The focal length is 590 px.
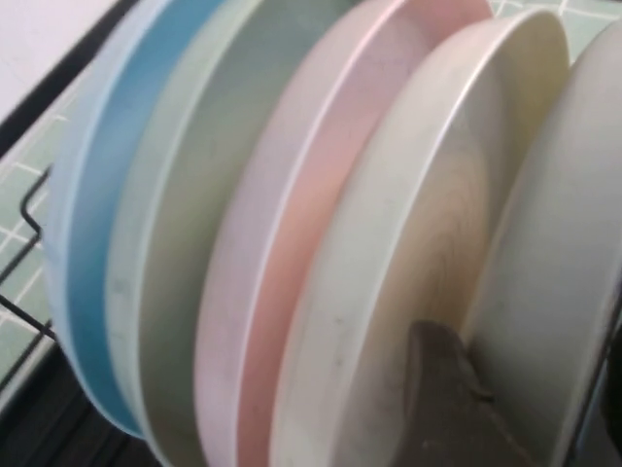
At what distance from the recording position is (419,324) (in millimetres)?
113

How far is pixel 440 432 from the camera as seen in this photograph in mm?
72

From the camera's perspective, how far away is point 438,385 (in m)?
0.085

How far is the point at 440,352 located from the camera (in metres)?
0.097

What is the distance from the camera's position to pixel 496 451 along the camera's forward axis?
6.7 cm

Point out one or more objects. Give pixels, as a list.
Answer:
- cream plate (407, 244)
